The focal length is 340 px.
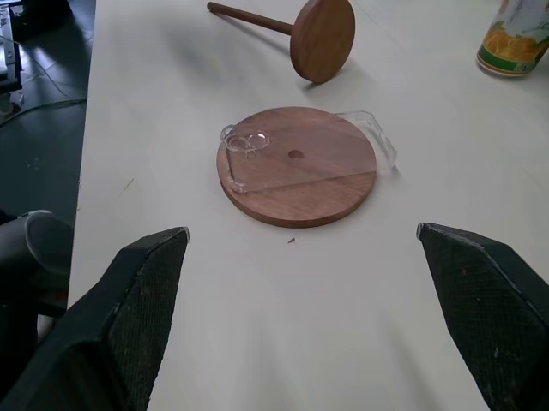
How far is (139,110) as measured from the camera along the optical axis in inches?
14.28

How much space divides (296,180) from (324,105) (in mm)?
121

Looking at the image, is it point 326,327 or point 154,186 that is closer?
point 326,327

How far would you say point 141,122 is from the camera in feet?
1.151

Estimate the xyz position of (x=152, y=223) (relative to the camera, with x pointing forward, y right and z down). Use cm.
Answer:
(27.4, -9.6, 1.4)

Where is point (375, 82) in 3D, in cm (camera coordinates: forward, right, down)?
(38.9, 12.1, -14.2)

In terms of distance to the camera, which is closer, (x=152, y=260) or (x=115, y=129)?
(x=152, y=260)

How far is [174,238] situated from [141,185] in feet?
0.745

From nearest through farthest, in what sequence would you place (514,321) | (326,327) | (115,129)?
(514,321)
(326,327)
(115,129)

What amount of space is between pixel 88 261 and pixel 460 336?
0.833 feet

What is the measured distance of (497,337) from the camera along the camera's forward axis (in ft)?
0.221

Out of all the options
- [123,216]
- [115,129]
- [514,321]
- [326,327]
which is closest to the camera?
[514,321]

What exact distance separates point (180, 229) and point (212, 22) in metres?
0.469

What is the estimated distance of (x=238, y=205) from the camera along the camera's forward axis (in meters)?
0.278

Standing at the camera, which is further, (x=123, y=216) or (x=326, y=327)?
(x=123, y=216)

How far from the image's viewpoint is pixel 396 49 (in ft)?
1.423

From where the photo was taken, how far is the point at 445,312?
0.289 feet

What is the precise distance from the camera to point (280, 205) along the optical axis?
0.272 m

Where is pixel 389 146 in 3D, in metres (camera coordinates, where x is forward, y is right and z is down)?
(0.321, 0.114, -0.056)

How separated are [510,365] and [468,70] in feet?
1.434

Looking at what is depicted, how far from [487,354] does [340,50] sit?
36.7cm

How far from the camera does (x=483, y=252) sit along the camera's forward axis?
73 mm

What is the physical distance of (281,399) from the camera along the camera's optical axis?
0.194 m
